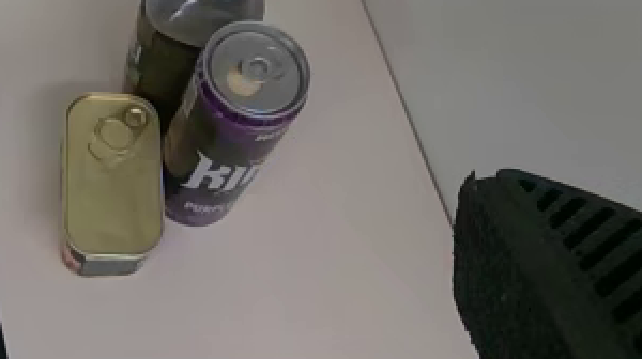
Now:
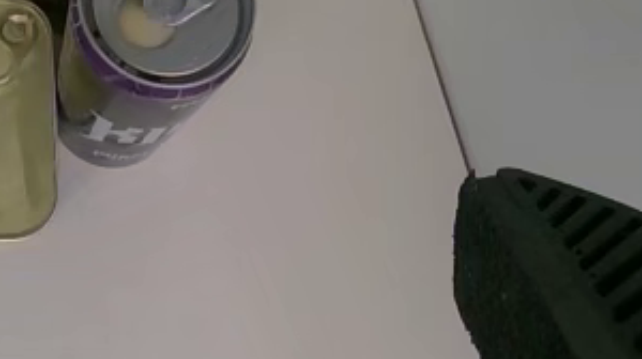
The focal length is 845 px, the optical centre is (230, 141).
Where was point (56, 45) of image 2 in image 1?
[163, 128]
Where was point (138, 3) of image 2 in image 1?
[238, 70]
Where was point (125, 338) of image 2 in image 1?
[204, 354]
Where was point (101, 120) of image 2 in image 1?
[204, 161]
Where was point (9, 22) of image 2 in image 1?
[130, 113]
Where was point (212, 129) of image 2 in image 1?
[266, 204]
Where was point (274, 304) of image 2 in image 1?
[317, 335]
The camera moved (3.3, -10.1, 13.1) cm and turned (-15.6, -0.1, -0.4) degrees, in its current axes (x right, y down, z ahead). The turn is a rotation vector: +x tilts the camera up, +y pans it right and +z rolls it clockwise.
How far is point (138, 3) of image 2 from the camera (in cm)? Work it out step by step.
Same point in image 1: (238, 70)
Lens distortion: small
Without the rotation = (238, 70) rotated by (15.6, 0.1, 0.4) degrees = (241, -173)
Shift in y = -173 − 3 = -176 px
Pixels from centre = -173 − 141 = -314 px
Depth = (focal length × move down − pixels from centre × move ahead) ÷ shift = (845 × (-10.1) − (-314) × 13.1) ÷ (-176) = (-8534.5 − (-4113.4)) ÷ (-176) = -4421.1 ÷ (-176) = 25.1 cm
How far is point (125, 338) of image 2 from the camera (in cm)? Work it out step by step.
Same point in image 1: (204, 354)
Lens distortion: small
Without the rotation = (204, 354) rotated by (15.6, 0.1, 0.4) degrees = (206, 119)
Shift in y = 119 − 338 = -219 px
Pixels from centre = 119 − 141 = -22 px
Depth = (focal length × move down − pixels from centre × move ahead) ÷ shift = (845 × (-10.1) − (-22) × 13.1) ÷ (-219) = (-8534.5 − (-288.2)) ÷ (-219) = -8246.3 ÷ (-219) = 37.7 cm
